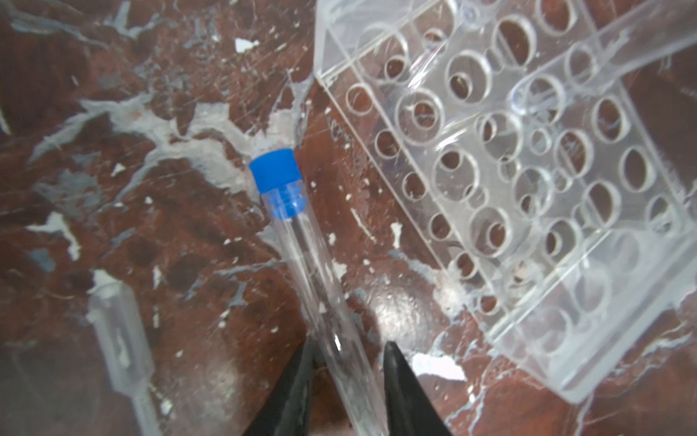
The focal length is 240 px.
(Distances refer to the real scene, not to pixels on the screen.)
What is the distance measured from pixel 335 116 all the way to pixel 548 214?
0.348ft

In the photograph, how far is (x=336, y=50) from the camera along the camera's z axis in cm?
9.6

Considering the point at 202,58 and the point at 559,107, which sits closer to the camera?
the point at 202,58

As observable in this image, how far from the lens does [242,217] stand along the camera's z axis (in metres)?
0.093

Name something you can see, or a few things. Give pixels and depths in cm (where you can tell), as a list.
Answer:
- clear many-holed rack [528,170]
- blue cap [276,172]: 8.5 cm

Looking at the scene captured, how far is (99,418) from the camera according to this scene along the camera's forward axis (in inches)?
3.40

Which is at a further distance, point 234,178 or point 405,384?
point 234,178

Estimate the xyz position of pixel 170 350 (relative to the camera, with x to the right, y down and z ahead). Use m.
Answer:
(-0.065, 0.046, 0.090)

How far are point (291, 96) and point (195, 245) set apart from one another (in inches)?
2.50

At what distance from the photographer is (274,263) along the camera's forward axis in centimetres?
9.5

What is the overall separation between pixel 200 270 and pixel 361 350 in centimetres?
7.0

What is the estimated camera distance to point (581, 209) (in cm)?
11.7

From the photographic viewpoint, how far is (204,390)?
0.302 feet

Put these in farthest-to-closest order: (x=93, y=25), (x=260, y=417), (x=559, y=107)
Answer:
1. (x=559, y=107)
2. (x=93, y=25)
3. (x=260, y=417)

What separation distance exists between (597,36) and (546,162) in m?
0.065

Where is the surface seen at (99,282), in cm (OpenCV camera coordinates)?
(-8.7, 2.1, 8.5)

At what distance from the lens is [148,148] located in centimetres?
8.7

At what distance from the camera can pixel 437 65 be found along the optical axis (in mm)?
102
